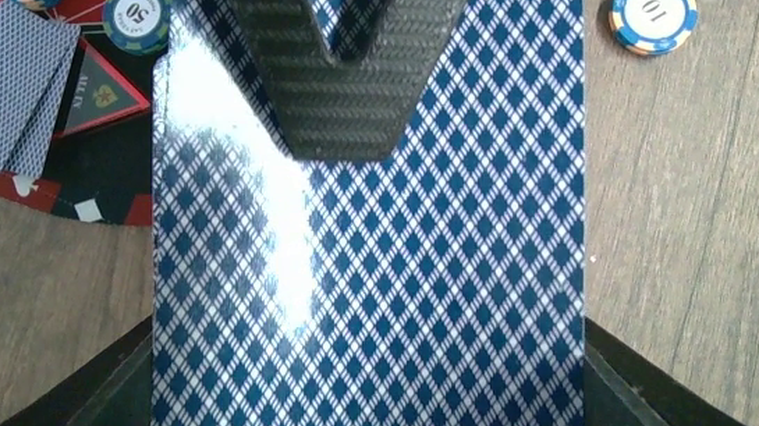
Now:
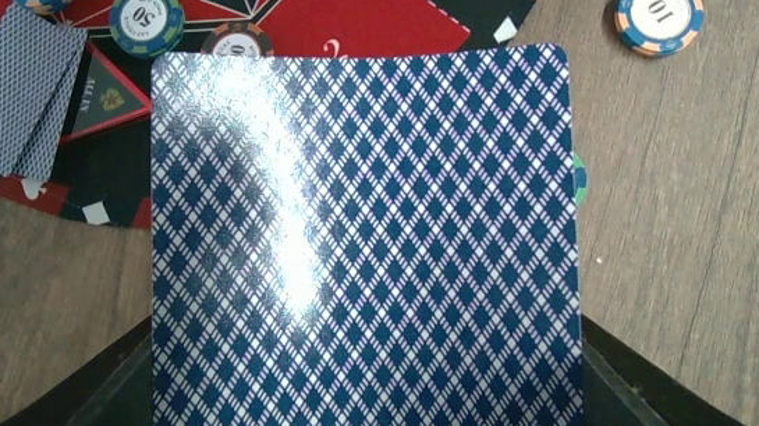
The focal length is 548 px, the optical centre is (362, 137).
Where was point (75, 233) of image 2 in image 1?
[67, 230]
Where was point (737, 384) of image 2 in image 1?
[728, 382]
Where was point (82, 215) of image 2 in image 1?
[75, 212]
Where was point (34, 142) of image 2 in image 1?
[25, 139]
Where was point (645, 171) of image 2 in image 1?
[638, 170]
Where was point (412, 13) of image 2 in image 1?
hidden
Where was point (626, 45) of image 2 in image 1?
[620, 44]
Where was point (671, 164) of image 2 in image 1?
[665, 163]
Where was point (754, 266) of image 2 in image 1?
[745, 265]
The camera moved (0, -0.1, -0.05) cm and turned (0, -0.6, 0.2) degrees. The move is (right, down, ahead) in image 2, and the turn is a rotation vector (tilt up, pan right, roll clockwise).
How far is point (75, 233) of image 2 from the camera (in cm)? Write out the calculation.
Same point in image 1: (67, 230)
Lens distortion: small
Corrected for the turn = (67, 230) rotated by (0, 0.6, -0.2) degrees = (75, 230)
Parallax in y = 230 - 233 = -3 px, too small to triangulate
Depth: about 29.8 cm
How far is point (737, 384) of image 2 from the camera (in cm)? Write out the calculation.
Same point in image 1: (728, 382)
Lens distortion: small
Corrected for the turn = (728, 382) rotated by (0, 0.6, -0.2) degrees = (737, 382)
Parallax in y = 382 - 384 = -2 px, too small to triangulate
Depth: about 25.2 cm
